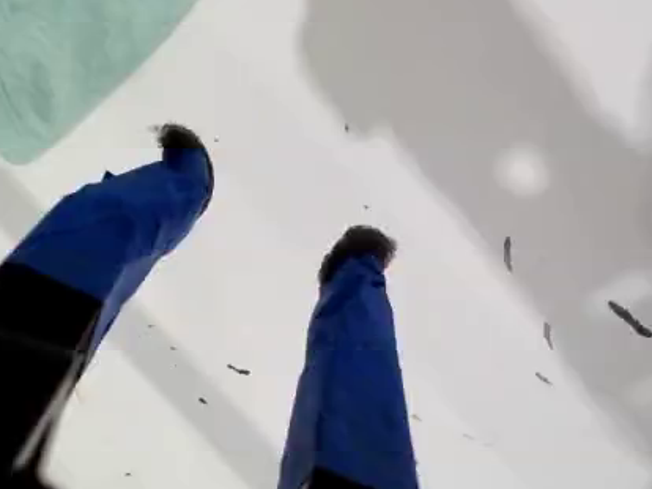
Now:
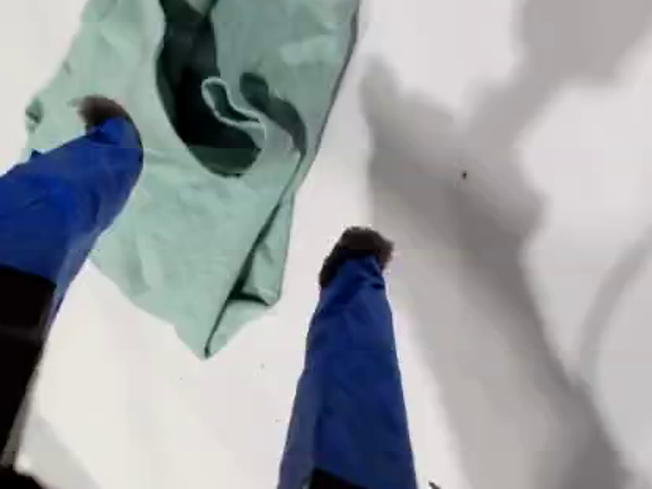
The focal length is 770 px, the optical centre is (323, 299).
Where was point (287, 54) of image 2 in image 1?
out of view
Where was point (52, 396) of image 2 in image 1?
[22, 174]
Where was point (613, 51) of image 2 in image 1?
out of view
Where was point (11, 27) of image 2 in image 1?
out of view
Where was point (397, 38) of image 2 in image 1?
out of view
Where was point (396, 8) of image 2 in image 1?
out of view
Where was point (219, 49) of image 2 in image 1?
out of view
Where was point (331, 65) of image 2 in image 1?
out of view
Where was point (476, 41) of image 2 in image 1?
out of view
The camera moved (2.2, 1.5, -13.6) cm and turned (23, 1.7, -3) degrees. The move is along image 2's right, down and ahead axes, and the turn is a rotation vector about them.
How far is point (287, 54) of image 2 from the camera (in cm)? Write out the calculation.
Match in image 1: out of view, so can't triangulate
Estimated depth: about 32.8 cm
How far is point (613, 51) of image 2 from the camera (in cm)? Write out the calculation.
Match in image 1: out of view, so can't triangulate
Estimated depth: about 27.4 cm
